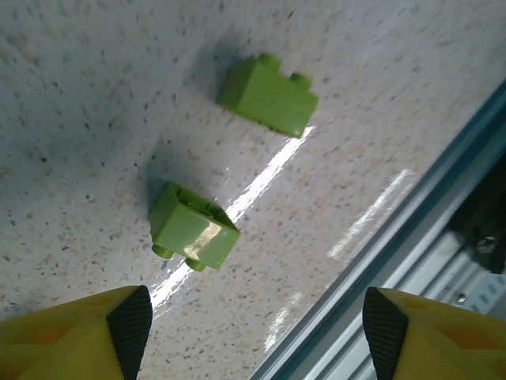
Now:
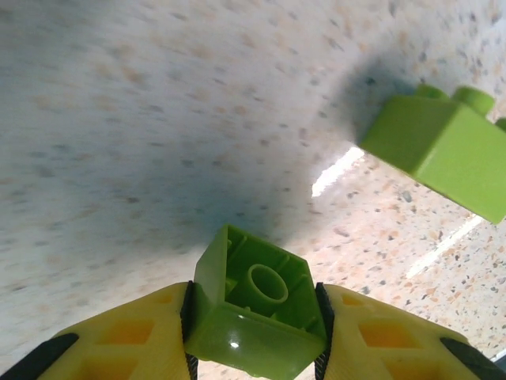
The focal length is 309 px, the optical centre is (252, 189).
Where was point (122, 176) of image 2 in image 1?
[32, 140]
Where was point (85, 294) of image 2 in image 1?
[9, 248]
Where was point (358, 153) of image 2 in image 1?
[218, 111]
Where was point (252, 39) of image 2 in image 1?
[124, 30]
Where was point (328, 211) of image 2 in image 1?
[204, 156]
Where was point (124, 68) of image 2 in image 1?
[23, 53]
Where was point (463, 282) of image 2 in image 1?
[316, 203]
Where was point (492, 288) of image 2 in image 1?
[337, 205]
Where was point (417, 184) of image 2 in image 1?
[265, 131]
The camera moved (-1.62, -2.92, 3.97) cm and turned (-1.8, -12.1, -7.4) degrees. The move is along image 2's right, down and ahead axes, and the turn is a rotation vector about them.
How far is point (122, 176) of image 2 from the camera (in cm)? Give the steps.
Match in image 1: (32, 140)
Lens distortion: small
Without the rotation = (32, 140) rotated by (1.8, 12.1, 7.4) degrees = (125, 115)
Shift in y = 115 - 176 = -61 px
Pixels from centre = 115 - 189 = -74 px
Depth = (focal length * move down - pixels from centre * move ahead) / shift = (309 * (-2.92) - (-74) * 3.97) / (-61) = (-902.28 - (-293.78)) / (-61) = -608.5 / (-61) = 10.0 cm
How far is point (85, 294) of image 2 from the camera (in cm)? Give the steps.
Match in image 1: (9, 248)
Lens distortion: small
Without the rotation = (9, 248) rotated by (1.8, 12.1, 7.4) degrees = (97, 207)
Shift in y = 207 - 294 = -87 px
Pixels from centre = 207 - 189 = 18 px
Depth = (focal length * move down - pixels from centre * move ahead) / shift = (309 * (-2.92) - 18 * 3.97) / (-87) = (-902.28 - 71.46) / (-87) = -973.74 / (-87) = 11.2 cm
